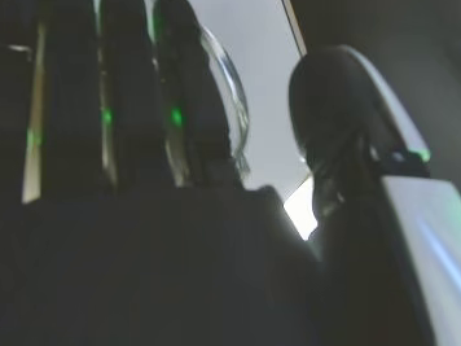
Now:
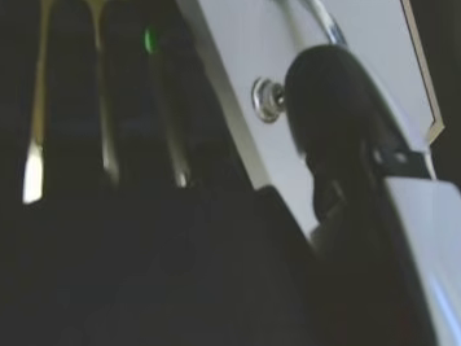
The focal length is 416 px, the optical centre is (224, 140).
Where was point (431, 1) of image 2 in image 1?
[335, 41]
